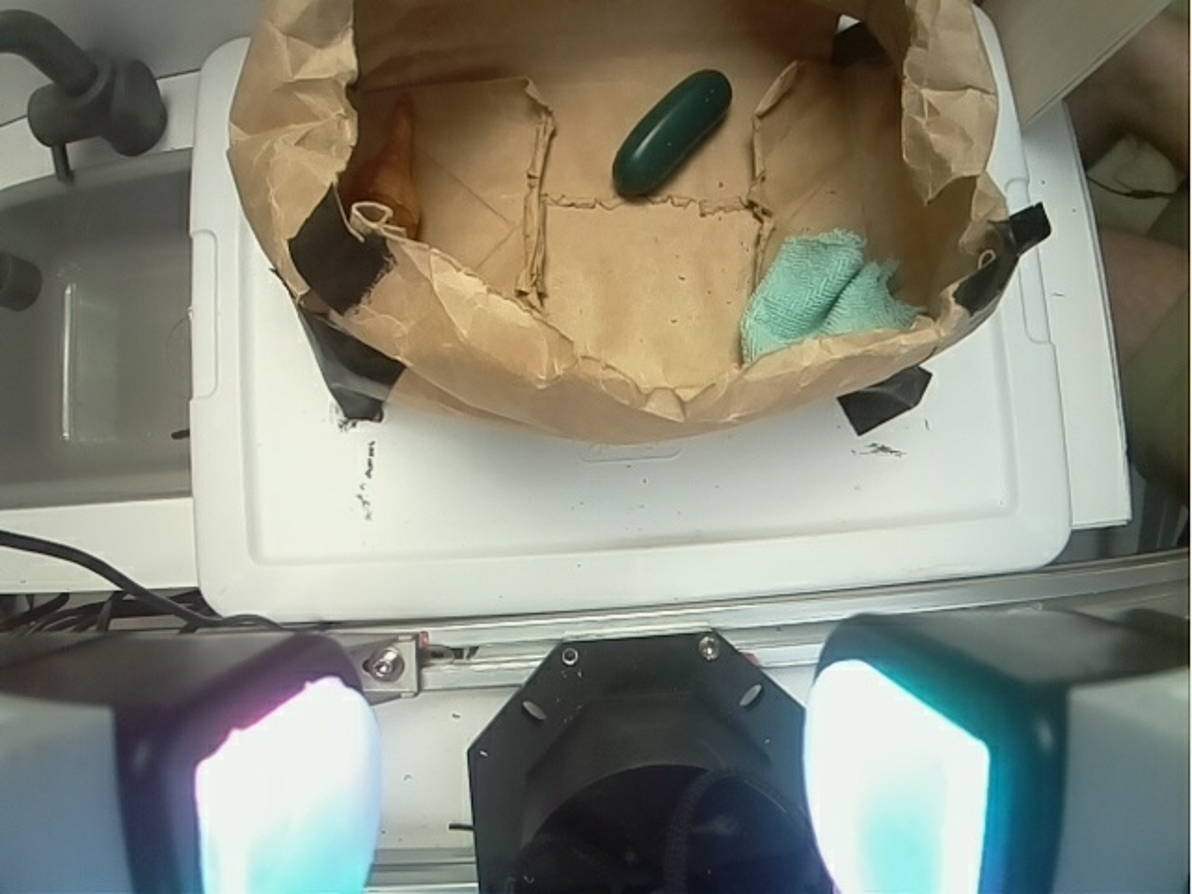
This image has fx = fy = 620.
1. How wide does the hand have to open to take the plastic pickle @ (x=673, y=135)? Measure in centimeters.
2.8 centimeters
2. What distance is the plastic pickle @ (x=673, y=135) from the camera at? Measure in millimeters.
274 millimeters
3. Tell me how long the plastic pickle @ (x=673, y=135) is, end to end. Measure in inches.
2.9 inches
